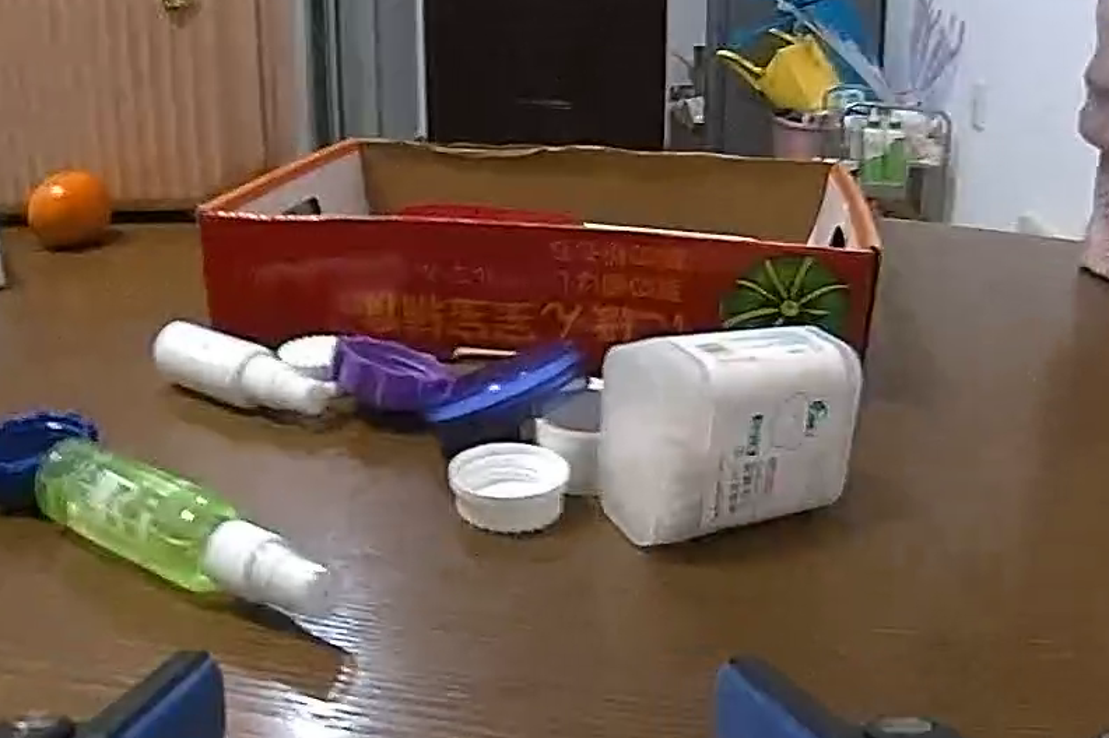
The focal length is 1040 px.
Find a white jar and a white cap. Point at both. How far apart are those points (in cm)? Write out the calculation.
White jar: at (730, 432), depth ~ 32.9 cm
White cap: at (506, 488), depth ~ 36.4 cm
Gap across the image ~ 7.4 cm
Depth gap = 36.4 - 32.9 = 3.5 cm
Distance = sqrt(gap across the image**2 + depth gap**2) = sqrt(7.4**2 + 3.5**2) = 8.2 cm
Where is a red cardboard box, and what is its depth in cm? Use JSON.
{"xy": [541, 285], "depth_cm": 47.3}
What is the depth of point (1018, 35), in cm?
157.5
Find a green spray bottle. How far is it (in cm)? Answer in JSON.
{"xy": [150, 516], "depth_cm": 32.0}
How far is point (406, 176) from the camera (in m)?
0.699
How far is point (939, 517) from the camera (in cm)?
36.1
